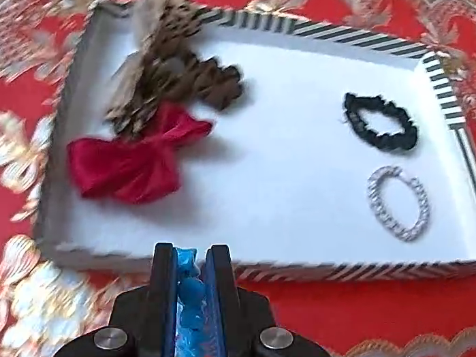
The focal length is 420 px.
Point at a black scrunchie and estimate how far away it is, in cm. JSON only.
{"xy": [403, 142], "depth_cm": 32.0}
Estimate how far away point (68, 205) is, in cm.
27.1
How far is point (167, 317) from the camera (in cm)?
9.0
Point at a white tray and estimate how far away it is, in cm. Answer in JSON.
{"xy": [274, 188], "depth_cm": 29.7}
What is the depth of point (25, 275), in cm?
24.9
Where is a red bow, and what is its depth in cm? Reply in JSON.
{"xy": [134, 172], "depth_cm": 26.5}
